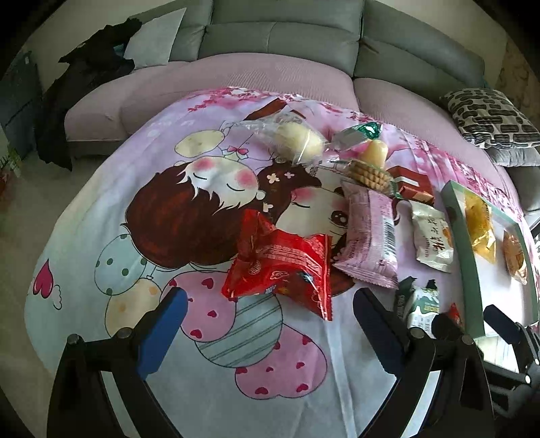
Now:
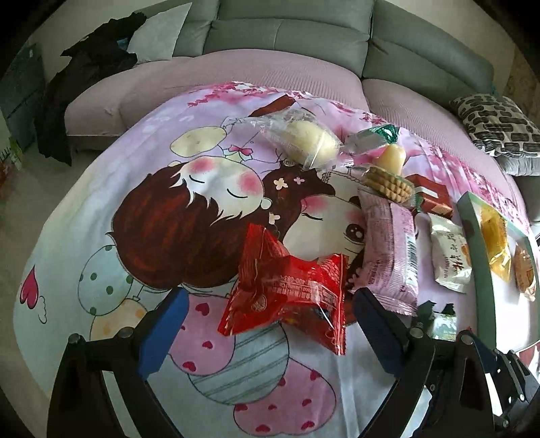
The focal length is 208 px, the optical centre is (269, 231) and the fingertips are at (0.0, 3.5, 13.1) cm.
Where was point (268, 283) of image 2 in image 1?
[263, 260]
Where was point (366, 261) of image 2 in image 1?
[347, 240]
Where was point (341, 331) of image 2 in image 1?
[327, 299]
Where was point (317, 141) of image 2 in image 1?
[303, 140]
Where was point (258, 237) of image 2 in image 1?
[253, 220]
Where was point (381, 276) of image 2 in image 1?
[360, 251]
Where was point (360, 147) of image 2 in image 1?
[344, 143]
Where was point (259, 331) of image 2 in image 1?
[256, 300]
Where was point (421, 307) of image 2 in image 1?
[402, 282]
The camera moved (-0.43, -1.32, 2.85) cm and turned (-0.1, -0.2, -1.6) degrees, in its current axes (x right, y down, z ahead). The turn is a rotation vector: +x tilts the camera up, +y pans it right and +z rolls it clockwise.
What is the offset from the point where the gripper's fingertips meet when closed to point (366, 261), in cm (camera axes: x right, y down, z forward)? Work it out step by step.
In image 1: (347, 240)
Lens distortion: too large to triangulate
Depth by eye ≈ 14.5 cm
Right of the camera ≈ 7.4 cm
Down from the camera ≈ 2.2 cm
Offset = (right, down, depth) − fingertips = (7.4, 2.2, 14.5) − (0.0, 3.5, 13.1) = (7.4, -1.3, 1.4) cm
Would the fingertips close on that exact spot? no
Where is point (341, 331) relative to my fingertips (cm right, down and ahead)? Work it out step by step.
In image 1: (327, 299)
Lens distortion: too large to triangulate
Depth by eye ≈ 11.6 cm
Right of the camera ≈ 4.6 cm
Down from the camera ≈ 6.3 cm
Offset = (right, down, depth) − fingertips = (4.6, 6.3, 11.6) − (0.0, 3.5, 13.1) = (4.6, 2.8, -1.5) cm
Would the fingertips close on that exact spot? no
